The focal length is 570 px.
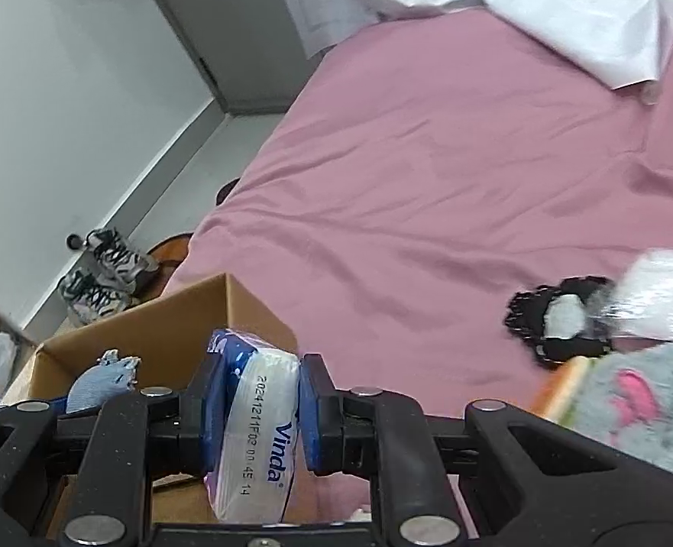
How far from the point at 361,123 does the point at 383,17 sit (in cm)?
25.2

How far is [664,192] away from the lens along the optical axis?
0.34 metres

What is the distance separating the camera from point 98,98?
1.38 metres

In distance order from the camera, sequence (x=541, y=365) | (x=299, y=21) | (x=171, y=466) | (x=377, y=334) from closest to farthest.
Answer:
1. (x=171, y=466)
2. (x=541, y=365)
3. (x=377, y=334)
4. (x=299, y=21)

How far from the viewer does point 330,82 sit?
0.62 metres

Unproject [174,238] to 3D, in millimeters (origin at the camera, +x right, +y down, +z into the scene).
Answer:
(-408, -86, 1401)

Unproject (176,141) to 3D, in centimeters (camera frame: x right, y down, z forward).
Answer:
(-46.8, -38.7, 160.1)

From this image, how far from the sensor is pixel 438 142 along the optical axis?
47.5cm

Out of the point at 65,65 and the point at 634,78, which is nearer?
the point at 634,78

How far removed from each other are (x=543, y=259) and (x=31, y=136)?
4.239 ft

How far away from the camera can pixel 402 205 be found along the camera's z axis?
441 mm

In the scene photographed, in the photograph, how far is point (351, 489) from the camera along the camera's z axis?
0.30m

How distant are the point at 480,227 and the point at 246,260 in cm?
19.4

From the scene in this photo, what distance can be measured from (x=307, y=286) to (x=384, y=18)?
1.445 feet

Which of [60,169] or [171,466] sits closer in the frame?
[171,466]

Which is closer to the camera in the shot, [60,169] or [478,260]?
[478,260]

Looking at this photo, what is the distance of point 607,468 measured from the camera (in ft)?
0.25

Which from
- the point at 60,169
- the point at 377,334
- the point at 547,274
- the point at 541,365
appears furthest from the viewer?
the point at 60,169

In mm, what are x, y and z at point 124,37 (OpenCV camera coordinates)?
(-577, -655, 1407)

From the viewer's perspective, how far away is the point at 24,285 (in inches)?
50.39

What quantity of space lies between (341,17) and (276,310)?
575mm

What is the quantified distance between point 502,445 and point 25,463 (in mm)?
70

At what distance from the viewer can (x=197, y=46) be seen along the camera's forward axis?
158.2 cm
